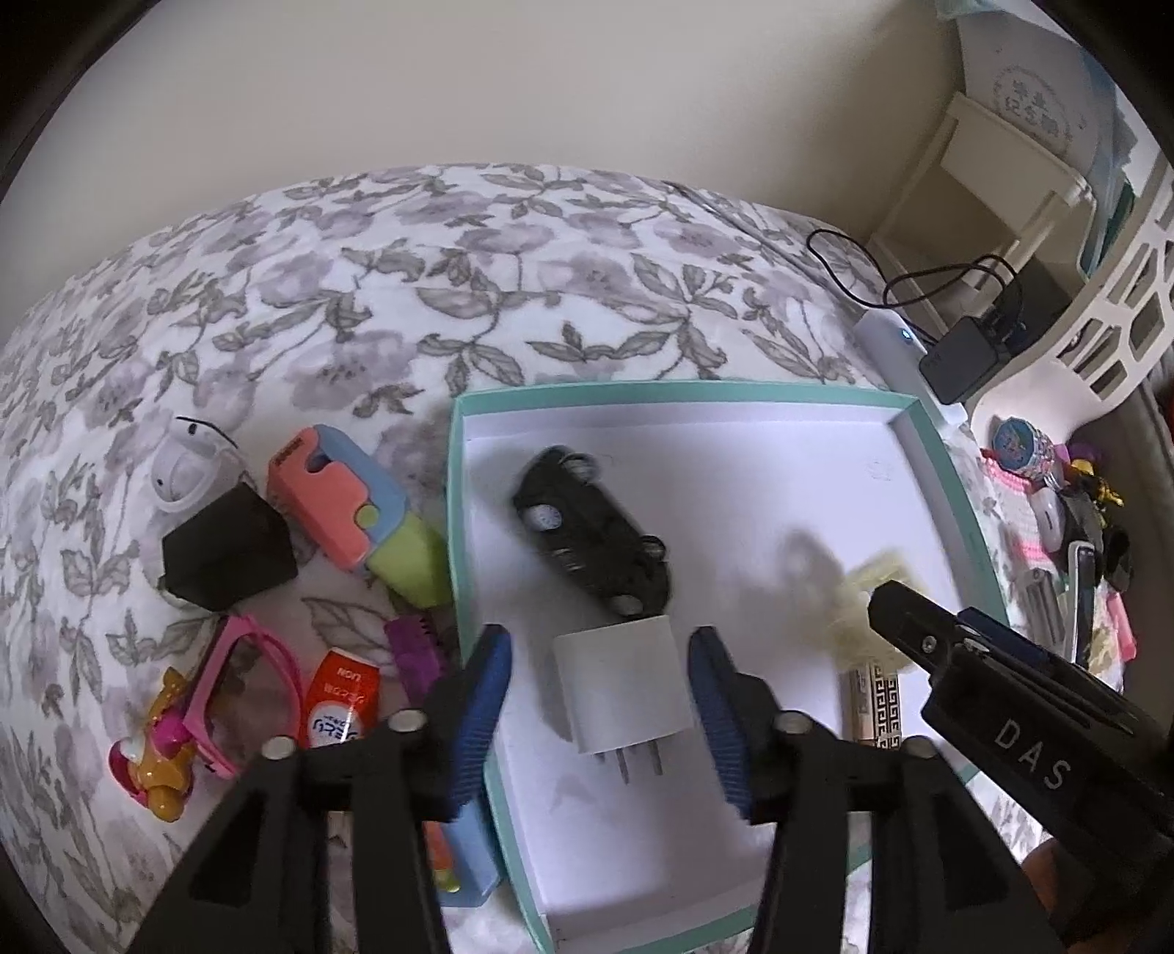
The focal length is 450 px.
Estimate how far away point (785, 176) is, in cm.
36.9
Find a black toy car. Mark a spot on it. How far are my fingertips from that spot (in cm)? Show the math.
Where the fingertips would meet: at (594, 634), depth ≈ 13.1 cm
Black toy car: at (596, 544), depth ≈ 16.2 cm
Forward = object depth − fingertip depth = 16.2 − 13.1 = 3.1 cm
Right of the fingertips ≈ 0.1 cm
Down from the fingertips ≈ -2.5 cm
Straight-line distance = √(forward² + right² + down²) = √(3.1² + 0.1² + (-2.5)²) = 4.0 cm
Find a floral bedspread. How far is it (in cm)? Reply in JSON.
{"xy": [348, 303], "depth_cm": 22.2}
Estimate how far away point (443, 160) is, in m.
0.316
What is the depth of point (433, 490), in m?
0.187
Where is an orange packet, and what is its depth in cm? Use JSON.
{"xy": [344, 687], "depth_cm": 13.1}
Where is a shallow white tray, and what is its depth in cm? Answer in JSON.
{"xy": [768, 488], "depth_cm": 21.5}
